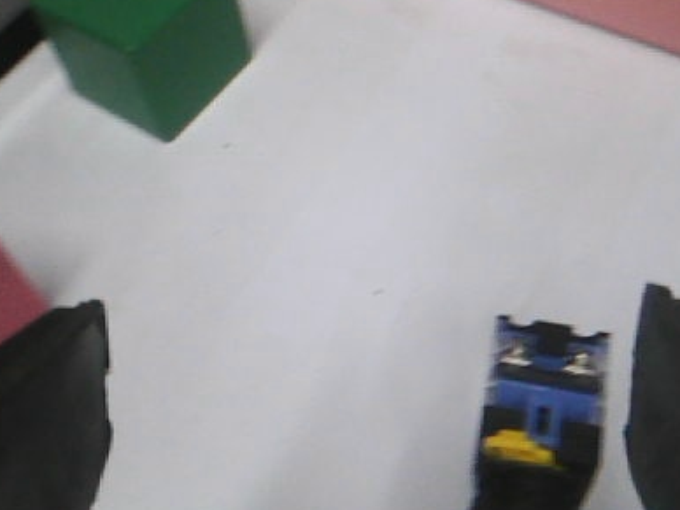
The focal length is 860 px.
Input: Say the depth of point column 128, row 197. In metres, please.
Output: 0.285 metres.
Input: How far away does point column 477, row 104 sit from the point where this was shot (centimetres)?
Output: 29.4 centimetres.
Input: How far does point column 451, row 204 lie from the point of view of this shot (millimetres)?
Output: 275 millimetres.
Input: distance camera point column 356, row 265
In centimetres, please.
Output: 26.7 centimetres.
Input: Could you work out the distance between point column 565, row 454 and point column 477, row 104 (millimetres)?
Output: 131 millimetres.
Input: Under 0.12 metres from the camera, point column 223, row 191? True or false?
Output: False.
